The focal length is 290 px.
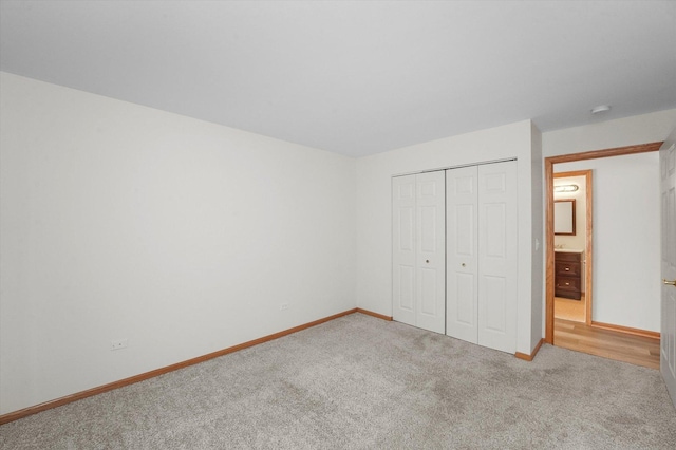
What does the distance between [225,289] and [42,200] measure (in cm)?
172

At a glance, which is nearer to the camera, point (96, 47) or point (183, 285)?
point (96, 47)

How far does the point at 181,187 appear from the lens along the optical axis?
9.82ft

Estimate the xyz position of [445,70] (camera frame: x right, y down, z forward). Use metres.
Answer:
(0.76, -1.10, 2.10)

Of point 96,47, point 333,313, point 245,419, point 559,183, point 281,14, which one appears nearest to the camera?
point 281,14

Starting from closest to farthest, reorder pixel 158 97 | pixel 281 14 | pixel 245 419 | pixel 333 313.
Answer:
pixel 281 14, pixel 245 419, pixel 158 97, pixel 333 313

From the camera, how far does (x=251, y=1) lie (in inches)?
57.1

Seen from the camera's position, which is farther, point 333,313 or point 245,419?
point 333,313

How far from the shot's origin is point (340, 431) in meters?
2.03

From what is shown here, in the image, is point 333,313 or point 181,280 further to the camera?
point 333,313

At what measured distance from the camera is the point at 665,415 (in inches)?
85.0

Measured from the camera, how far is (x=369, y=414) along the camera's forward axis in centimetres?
221

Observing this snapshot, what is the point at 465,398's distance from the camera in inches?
93.9

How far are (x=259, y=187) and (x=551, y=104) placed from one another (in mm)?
3124

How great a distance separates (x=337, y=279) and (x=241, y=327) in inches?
64.8

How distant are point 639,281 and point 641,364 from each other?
140 cm

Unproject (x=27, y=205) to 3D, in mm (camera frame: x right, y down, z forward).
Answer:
(-2345, -148, 2227)

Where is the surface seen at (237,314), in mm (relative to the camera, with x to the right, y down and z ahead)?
(-1168, 1034, 3410)

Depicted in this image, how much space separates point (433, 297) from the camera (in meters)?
3.95

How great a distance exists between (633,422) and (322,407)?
2.24 meters

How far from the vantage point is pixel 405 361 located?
3066 mm

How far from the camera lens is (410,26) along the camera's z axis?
164cm

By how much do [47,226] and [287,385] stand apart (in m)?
2.34
